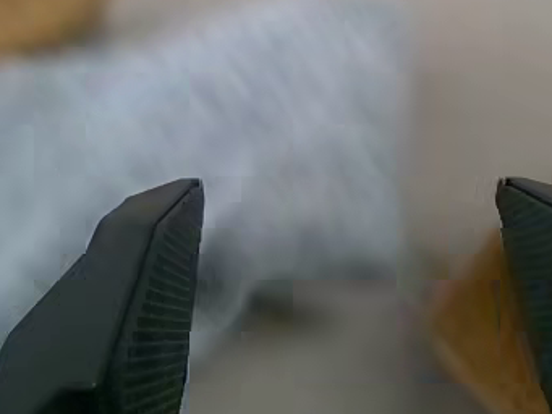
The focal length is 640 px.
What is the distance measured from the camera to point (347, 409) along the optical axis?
104mm

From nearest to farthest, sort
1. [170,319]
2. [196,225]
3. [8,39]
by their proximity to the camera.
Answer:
[170,319]
[196,225]
[8,39]

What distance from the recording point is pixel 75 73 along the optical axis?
14.5cm

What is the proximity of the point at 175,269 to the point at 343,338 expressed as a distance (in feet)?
0.121

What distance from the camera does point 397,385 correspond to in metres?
0.105

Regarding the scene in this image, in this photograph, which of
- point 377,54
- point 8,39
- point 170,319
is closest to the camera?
point 170,319

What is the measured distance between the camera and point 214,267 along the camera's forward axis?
11.4 cm

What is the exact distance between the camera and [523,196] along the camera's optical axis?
0.095m

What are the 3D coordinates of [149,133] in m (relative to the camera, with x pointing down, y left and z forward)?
(-0.015, 0.026, 0.129)

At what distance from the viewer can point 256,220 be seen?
11.5 centimetres

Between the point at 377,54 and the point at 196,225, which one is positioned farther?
the point at 377,54

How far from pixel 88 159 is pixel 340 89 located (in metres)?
0.053

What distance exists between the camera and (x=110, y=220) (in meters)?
0.082

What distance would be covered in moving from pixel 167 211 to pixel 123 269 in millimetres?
15

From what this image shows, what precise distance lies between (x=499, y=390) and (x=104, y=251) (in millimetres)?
62

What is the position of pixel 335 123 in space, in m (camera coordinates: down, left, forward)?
(-0.016, -0.011, 0.122)

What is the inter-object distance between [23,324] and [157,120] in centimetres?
6.9

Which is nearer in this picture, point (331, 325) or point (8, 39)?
point (331, 325)

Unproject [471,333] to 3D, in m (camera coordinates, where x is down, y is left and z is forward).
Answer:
(0.021, -0.032, 0.106)

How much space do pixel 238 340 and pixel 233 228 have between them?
19 mm

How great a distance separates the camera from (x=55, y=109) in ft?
0.460

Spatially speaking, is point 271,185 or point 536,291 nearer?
point 536,291

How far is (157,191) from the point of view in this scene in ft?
0.322
